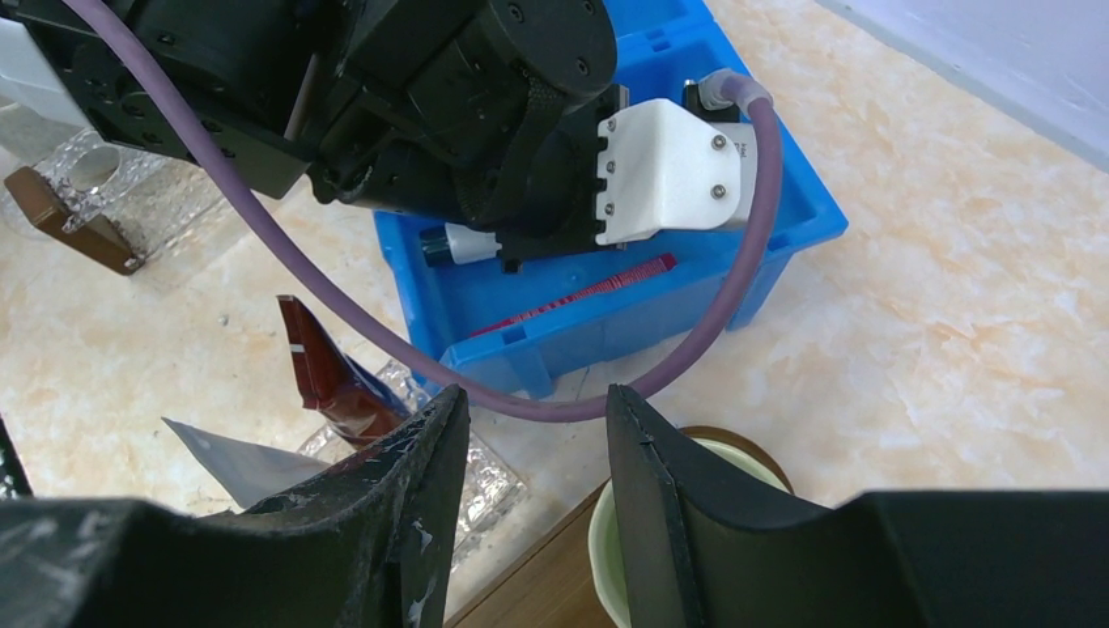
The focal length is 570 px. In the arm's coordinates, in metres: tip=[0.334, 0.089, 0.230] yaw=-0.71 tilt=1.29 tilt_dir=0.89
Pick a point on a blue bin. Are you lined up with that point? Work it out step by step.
Blue bin: at (455, 297)
Spot straight below the gripper: (574, 496)
Offset right in the picture ≈ -0.081 m
Offset up in the picture ≈ 0.134 m
Picture right, in the arm's axes = (cos(yaw), sin(yaw)) = (cos(-0.71), sin(-0.71)) = (0.758, -0.652)
Picture up, in the arm's axes = (-sin(yaw), cos(yaw)) = (0.652, 0.758)
Move = offset right · picture right + offset up · picture up = -0.081 · (0.758, -0.652) + 0.134 · (0.652, 0.758) = (0.026, 0.154) m
Target = tip + move = (0.334, 0.089) + (0.026, 0.154) = (0.360, 0.243) m
Length of the move = √(0.026² + 0.154²) = 0.156 m
Lined up (within 0.02 m)? 0.156 ≥ 0.02, so no
